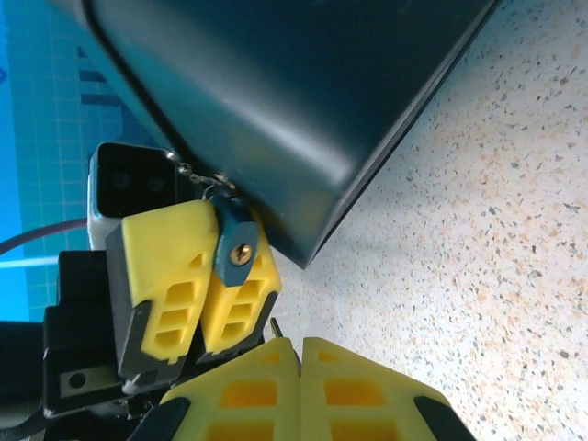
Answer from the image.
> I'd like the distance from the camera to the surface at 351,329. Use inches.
13.8 inches
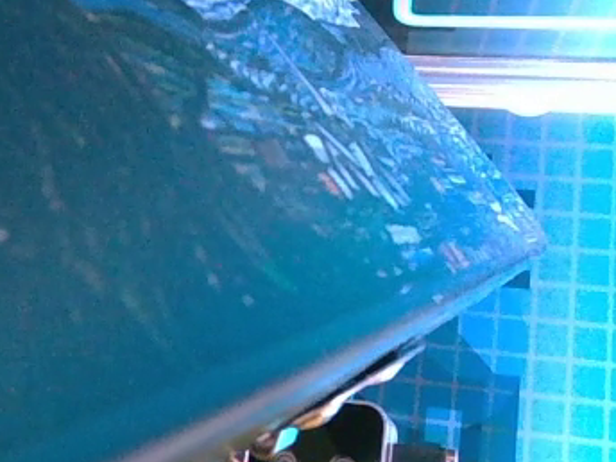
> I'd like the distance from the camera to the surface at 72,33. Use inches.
2.7 inches
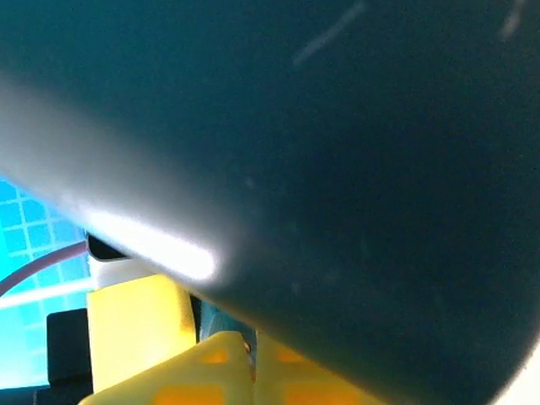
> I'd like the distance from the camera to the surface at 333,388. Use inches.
2.8 inches
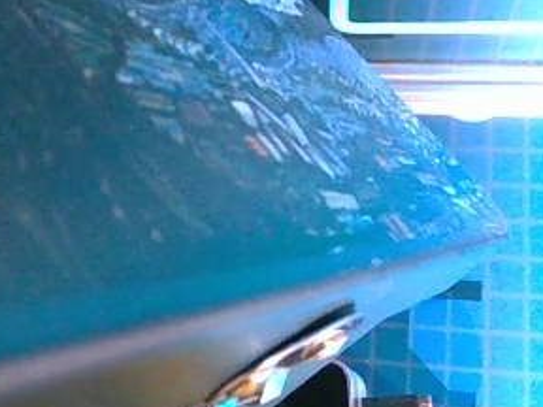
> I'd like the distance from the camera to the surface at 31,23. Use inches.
2.7 inches
